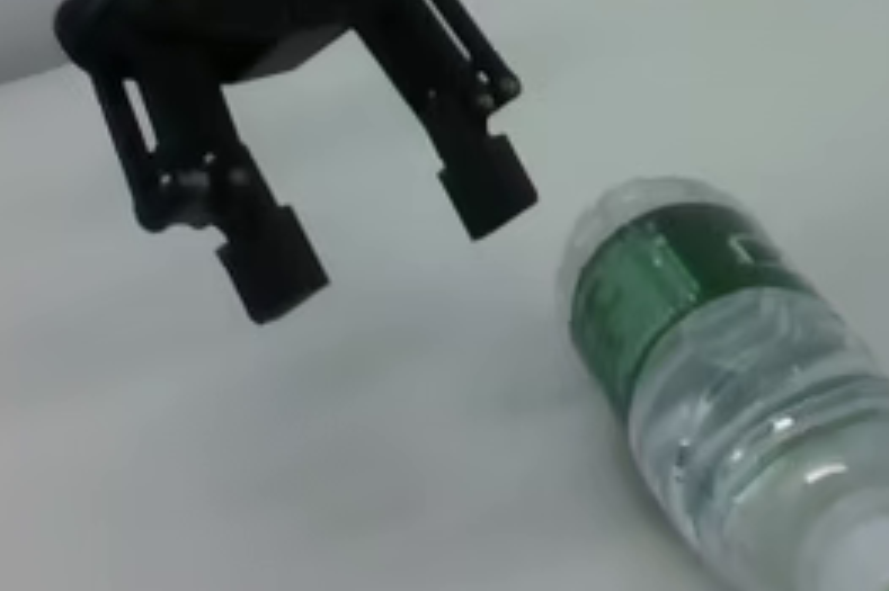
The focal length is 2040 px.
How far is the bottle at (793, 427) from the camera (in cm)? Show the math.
Real size ≈ 5.8 cm
Endpoints: (673, 524), (873, 364)
Apparent size = √((873 − 673)² + (524 − 364)²) = 256 px
Distance from the camera = focal length × real size ÷ apparent size = 2040 × 5.8 ÷ 256 = 46.2 cm
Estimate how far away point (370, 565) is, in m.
0.510
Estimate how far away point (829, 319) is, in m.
0.479
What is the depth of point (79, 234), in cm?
72.8
